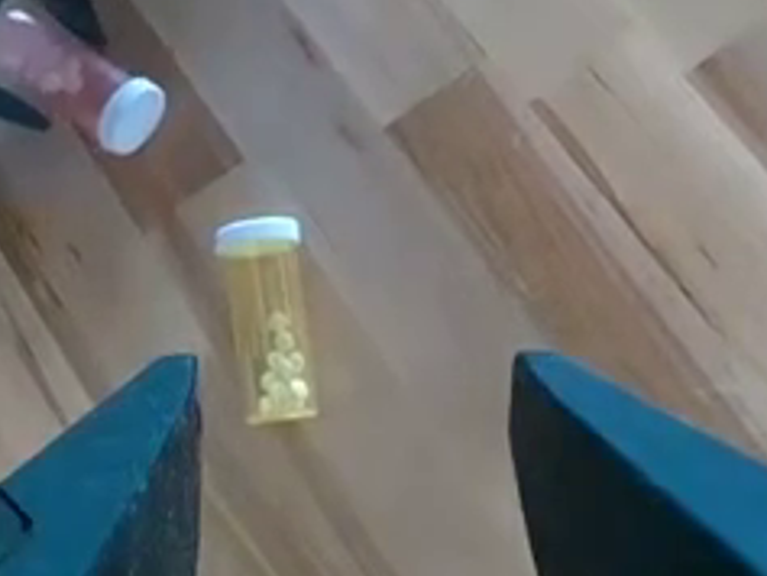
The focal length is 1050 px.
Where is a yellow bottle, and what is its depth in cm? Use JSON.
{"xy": [260, 318], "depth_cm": 34.5}
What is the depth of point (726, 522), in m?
0.068
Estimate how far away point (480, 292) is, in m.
0.338
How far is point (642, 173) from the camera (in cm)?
34.1
